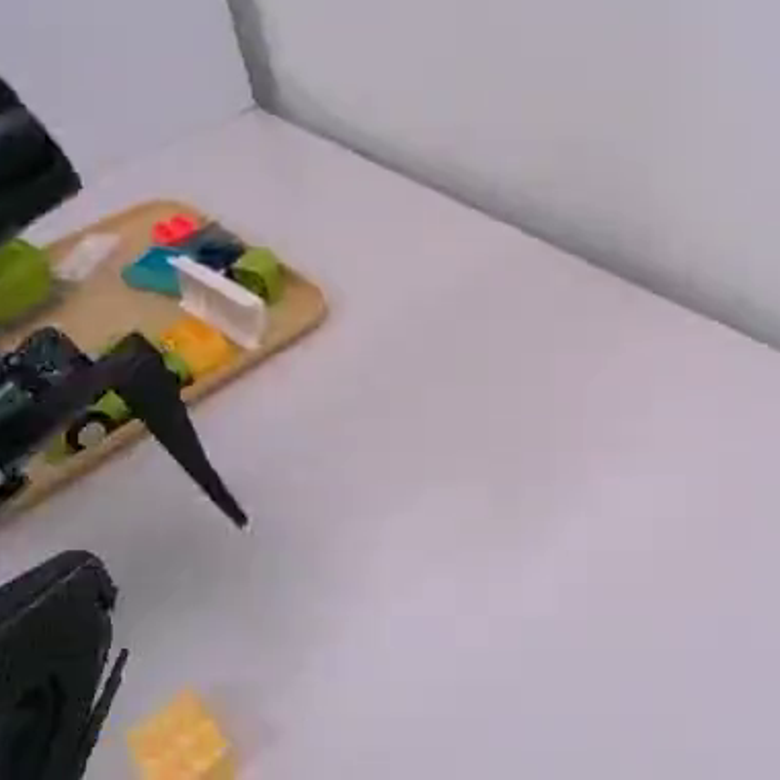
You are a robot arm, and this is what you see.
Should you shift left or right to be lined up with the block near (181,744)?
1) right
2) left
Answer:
2
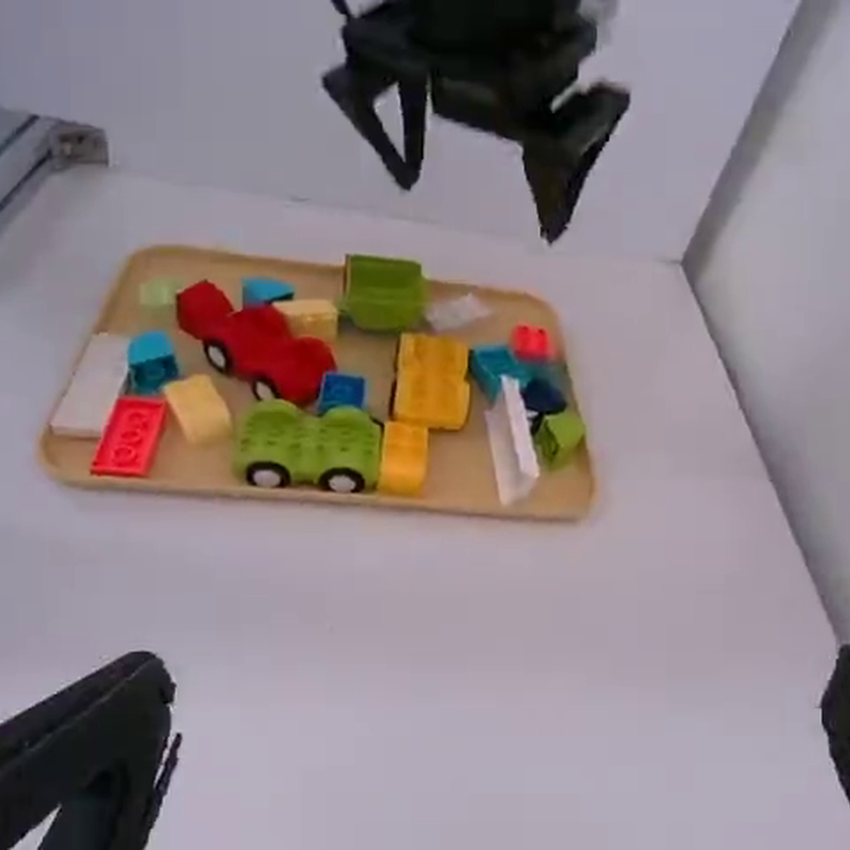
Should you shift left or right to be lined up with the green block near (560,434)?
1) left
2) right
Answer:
2
